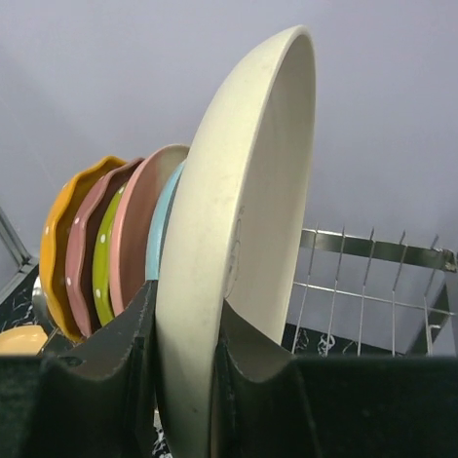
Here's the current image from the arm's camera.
(1) If the camera were level and pointing due north, would the blue plate near (151,255) be toward the east or west?
a. east
b. west
Solution: b. west
(2) The blue plate near (151,255) would fall on which page of a book spread, right or left, if the image is printed mirrored?
a. left
b. right
Solution: b. right
